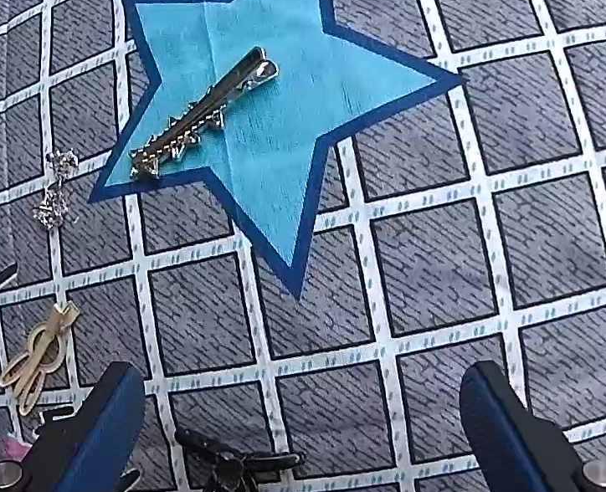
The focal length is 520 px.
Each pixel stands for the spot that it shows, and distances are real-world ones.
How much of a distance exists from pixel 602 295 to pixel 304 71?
125 millimetres

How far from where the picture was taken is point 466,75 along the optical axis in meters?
0.160

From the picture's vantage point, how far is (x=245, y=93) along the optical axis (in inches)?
6.91

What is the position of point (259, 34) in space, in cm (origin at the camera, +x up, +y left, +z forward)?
(7.7, 1.6, 17.6)

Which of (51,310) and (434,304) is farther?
(51,310)

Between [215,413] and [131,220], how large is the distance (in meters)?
0.075

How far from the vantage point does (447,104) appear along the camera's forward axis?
0.161 metres

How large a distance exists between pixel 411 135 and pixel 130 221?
0.103 metres

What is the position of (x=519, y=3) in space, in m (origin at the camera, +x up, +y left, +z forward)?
(0.085, -0.077, 0.156)

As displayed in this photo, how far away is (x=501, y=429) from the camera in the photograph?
8.5 centimetres

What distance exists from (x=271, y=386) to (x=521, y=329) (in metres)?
0.083

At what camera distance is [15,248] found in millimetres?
194

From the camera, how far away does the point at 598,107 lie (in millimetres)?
149

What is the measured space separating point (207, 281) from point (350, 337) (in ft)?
0.171

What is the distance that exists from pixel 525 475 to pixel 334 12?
0.518 ft

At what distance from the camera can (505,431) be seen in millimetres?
84

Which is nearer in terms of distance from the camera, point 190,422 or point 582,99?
point 582,99

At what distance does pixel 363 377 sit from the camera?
6.29 inches

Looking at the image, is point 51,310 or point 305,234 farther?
point 51,310

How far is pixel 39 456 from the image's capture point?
75 mm

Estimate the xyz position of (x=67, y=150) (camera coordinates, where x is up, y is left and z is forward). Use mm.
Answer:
(39, 96, 193)
